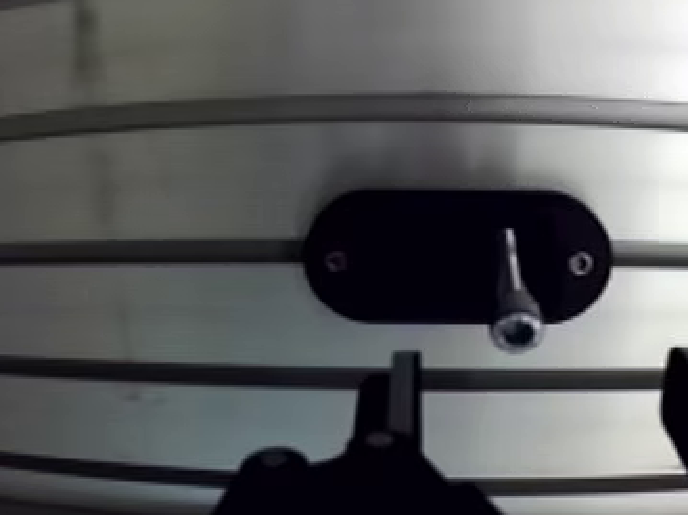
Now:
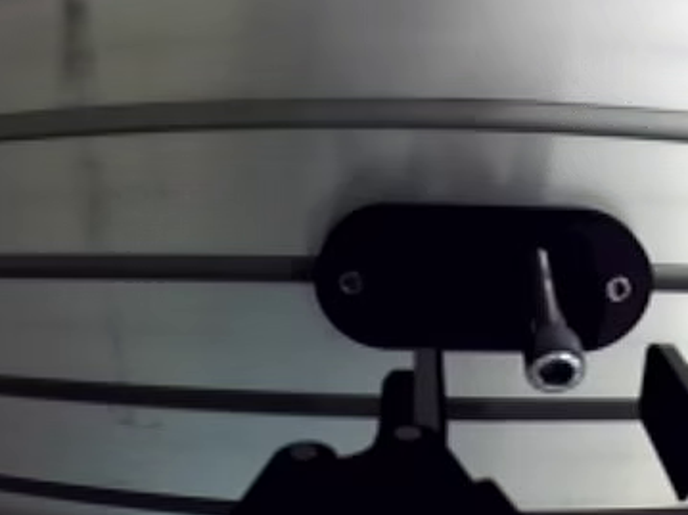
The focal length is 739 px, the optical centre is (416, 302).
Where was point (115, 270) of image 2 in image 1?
[123, 256]
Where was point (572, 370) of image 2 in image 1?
[532, 332]
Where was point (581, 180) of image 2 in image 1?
[545, 166]
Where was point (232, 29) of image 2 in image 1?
[227, 35]
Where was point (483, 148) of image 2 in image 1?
[455, 138]
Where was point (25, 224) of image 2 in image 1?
[40, 215]
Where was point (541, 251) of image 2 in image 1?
[507, 230]
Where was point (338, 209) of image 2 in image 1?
[323, 196]
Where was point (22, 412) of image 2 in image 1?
[35, 392]
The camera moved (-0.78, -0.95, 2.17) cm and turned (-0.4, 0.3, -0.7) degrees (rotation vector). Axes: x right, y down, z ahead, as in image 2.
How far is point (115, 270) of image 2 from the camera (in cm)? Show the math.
In image 1: (123, 256)
Lens distortion: too large to triangulate
Depth ≈ 24.0 cm
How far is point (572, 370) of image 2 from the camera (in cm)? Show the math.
In image 1: (532, 332)
Lens distortion: small
Corrected for the turn = (532, 332) rotated by (0.4, -0.3, 0.7) degrees = (528, 328)
Disparity in x = 528 − 572 = -44 px
Pixels from centre = 528 − 416 = 112 px
Depth = (focal length × move right − pixels from centre × move ahead) / disparity = (739 × (-0.78) − 112 × 2.17) / (-44) = (-576.42 − 243.04) / (-44) = -819.46 / (-44) = 18.6 cm
